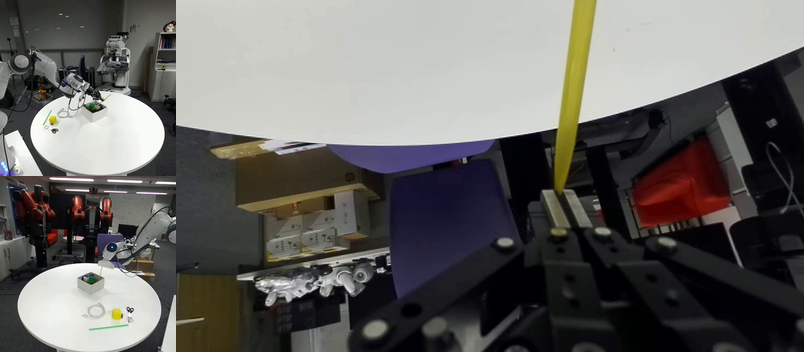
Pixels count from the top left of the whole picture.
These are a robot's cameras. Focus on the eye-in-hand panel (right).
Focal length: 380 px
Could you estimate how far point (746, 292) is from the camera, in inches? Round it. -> 4 inches
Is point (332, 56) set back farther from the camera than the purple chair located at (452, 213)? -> no
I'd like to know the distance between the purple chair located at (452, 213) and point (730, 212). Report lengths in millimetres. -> 2996 millimetres
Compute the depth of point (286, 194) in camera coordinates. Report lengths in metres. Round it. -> 1.79 metres
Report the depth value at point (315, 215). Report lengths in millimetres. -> 1890 millimetres
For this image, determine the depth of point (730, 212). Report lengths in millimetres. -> 3302 millimetres
